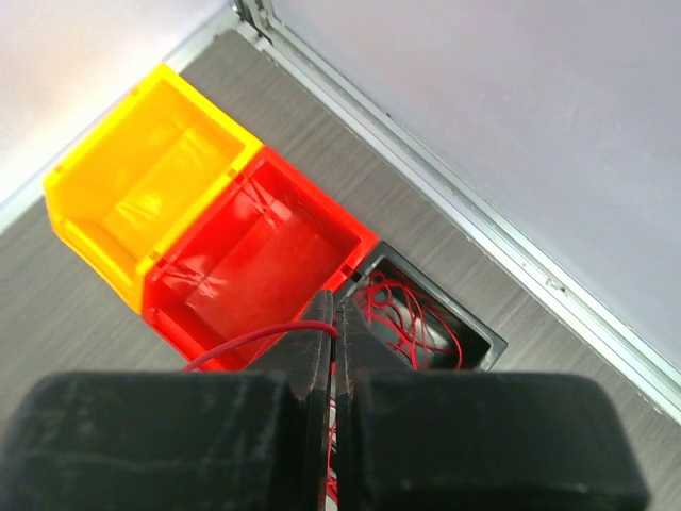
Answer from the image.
Depth estimate for the black bin seen at (468,331), please. [inches] A rough figure will do.
12 inches

Distance, the black bin seen at (468,331) to the spot at (22,396)? [inches] A rough figure will do.
16 inches

Distance of the spot at (426,155) from camera < 7 inches? Answer yes or no.
no

Depth to the spot at (294,95), please. [inches] A rough figure will do.
17 inches

Give me the difference in range between the spot at (22,396) and the spot at (432,463), the first being farther. [inches] A rough figure will do.
14 inches

40 inches — is the spot at (26,213) closer than that to the camera? Answer yes or no.
yes

